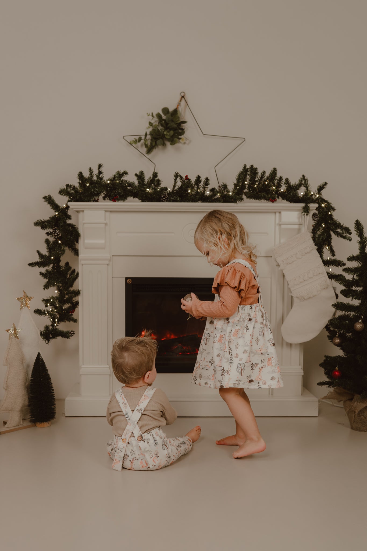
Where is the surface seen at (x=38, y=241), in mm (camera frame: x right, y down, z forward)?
(-1040, -242, 3059)

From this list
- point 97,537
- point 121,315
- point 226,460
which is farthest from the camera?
point 121,315

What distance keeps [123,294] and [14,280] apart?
91 centimetres

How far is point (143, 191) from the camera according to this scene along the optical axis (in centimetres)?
265

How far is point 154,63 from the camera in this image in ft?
9.78

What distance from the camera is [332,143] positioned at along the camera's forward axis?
3059 millimetres

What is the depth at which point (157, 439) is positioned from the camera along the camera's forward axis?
6.49 feet

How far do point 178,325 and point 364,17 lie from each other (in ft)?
8.27

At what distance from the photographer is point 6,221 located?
303cm

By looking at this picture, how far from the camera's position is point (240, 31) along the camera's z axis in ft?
9.79

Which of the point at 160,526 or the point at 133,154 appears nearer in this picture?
the point at 160,526

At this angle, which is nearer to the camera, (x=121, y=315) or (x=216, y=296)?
(x=216, y=296)

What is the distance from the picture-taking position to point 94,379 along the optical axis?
271 cm

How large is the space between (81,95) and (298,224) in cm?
174

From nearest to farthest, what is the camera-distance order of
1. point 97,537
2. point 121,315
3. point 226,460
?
point 97,537 → point 226,460 → point 121,315

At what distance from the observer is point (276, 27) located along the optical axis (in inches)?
118

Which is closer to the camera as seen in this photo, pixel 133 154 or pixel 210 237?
pixel 210 237

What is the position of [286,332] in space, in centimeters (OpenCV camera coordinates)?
(64, 35, 262)

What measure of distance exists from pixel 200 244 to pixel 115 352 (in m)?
0.67

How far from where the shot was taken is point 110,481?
1883 mm

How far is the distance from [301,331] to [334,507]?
1.09 m

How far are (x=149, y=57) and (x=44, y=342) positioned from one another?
215 centimetres

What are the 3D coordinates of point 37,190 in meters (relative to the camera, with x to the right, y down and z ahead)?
(-1.04, -0.60, 3.03)
